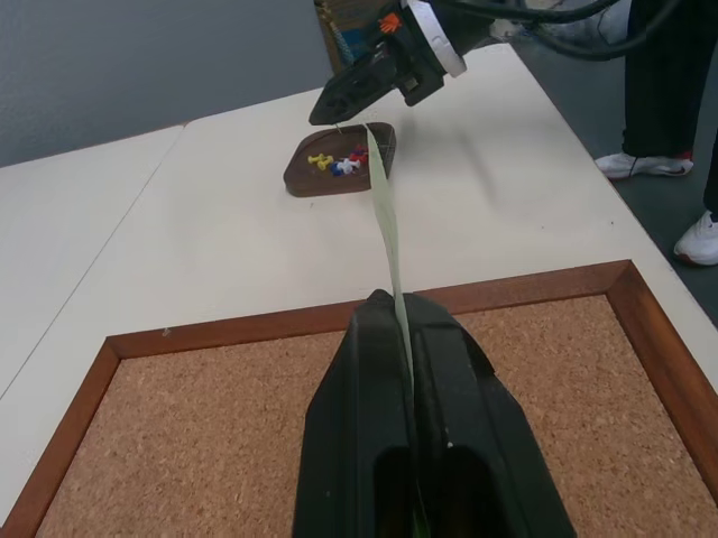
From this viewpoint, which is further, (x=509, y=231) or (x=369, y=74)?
(x=369, y=74)

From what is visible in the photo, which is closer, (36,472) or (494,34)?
(36,472)

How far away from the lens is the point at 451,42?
0.267 m

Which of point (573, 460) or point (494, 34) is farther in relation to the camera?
point (494, 34)

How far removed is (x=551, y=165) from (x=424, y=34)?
120mm

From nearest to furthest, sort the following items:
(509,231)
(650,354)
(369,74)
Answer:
(650,354) < (509,231) < (369,74)

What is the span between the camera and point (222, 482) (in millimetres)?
182

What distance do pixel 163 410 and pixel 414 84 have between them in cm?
25.4

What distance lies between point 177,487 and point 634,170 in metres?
1.309

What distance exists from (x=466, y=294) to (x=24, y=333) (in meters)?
0.312

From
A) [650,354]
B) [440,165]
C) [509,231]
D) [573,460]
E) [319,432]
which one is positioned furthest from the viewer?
[440,165]

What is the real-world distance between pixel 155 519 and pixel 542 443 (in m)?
0.156

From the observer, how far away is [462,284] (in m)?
0.227

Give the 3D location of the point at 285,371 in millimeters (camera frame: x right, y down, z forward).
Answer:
(-36, 49, 217)

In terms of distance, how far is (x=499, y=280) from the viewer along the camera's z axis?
222 millimetres

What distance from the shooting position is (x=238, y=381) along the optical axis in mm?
220

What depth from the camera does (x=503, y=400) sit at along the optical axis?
66 millimetres

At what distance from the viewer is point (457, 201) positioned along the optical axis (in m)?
0.291

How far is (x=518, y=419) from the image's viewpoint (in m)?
0.064

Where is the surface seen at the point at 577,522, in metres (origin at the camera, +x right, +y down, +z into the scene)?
(0.071, 0.082, 0.142)

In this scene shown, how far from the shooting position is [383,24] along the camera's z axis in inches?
10.84

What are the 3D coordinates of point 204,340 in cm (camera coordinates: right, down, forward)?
(-8.6, 3.8, 24.5)

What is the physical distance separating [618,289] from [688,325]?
0.030 metres
